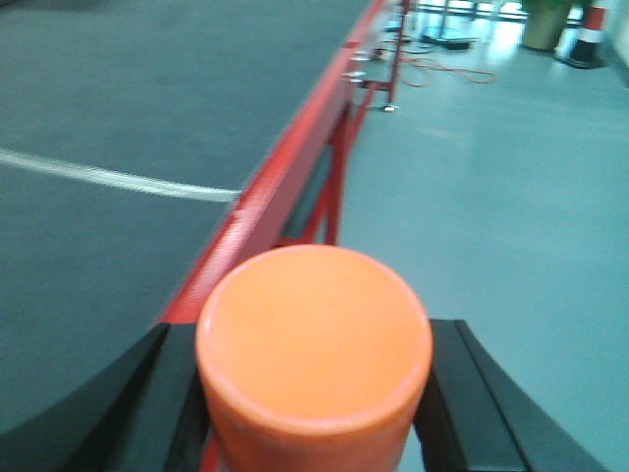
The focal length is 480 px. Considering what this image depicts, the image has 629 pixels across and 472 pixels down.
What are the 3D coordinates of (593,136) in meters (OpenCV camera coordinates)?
(1.336, -0.362, 2.254)

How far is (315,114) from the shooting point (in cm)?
85.9

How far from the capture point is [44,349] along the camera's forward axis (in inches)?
16.55

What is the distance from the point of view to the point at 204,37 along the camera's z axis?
1126 mm

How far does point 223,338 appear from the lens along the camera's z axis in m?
0.096

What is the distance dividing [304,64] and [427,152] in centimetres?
123.4

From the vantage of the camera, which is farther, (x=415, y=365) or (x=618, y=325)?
(x=618, y=325)

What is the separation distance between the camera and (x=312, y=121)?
83.6 centimetres

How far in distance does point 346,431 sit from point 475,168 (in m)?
2.086

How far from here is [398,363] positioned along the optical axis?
9.2 cm

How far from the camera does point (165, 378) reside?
0.318ft

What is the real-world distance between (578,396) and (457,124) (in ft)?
4.715

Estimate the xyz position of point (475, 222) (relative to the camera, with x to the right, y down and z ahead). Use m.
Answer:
(0.619, 0.028, 1.751)

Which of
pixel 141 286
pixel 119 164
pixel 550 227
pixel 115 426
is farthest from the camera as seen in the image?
pixel 550 227

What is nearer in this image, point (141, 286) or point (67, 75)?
point (141, 286)

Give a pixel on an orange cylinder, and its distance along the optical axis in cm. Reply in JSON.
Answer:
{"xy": [314, 344], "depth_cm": 9.3}

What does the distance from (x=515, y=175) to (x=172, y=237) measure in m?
1.761

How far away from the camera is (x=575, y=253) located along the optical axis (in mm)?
1628

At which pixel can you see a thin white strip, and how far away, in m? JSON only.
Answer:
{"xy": [109, 179], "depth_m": 0.665}
